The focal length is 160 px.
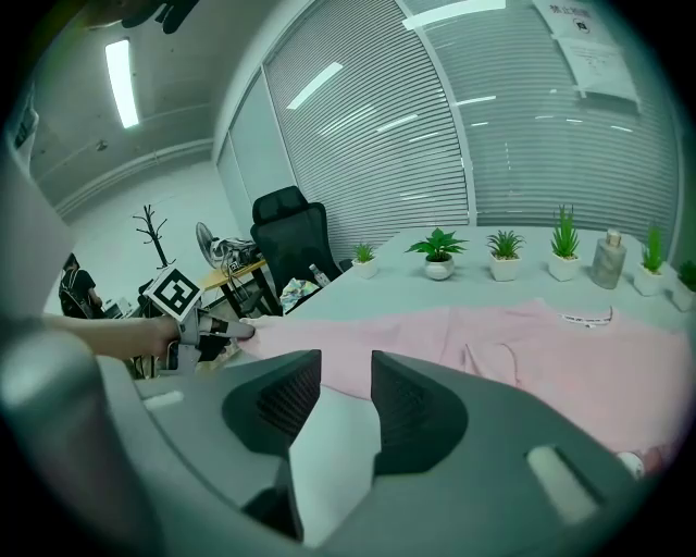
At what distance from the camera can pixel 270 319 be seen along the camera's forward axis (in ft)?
1.110

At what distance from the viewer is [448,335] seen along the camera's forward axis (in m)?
0.193

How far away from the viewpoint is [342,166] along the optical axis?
0.854m

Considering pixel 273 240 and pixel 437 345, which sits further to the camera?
pixel 273 240

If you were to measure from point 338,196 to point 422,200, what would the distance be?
1.688ft

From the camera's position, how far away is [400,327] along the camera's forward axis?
234 mm

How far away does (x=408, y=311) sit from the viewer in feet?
0.862

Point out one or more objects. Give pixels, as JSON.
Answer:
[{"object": "shirt", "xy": [523, 349]}]

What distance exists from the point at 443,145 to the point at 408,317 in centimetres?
70.0

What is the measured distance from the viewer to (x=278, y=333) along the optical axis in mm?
293

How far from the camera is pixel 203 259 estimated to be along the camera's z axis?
227.4cm

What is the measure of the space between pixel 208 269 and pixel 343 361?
10.596 feet

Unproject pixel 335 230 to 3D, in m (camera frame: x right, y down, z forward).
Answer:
(-0.092, -0.297, 1.136)

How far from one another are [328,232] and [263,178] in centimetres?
98.0

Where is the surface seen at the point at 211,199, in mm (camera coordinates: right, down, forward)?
(-2407, -1274, 2254)

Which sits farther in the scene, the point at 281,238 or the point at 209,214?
the point at 209,214

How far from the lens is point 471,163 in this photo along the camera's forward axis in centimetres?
47.5

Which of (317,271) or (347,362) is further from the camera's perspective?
(317,271)
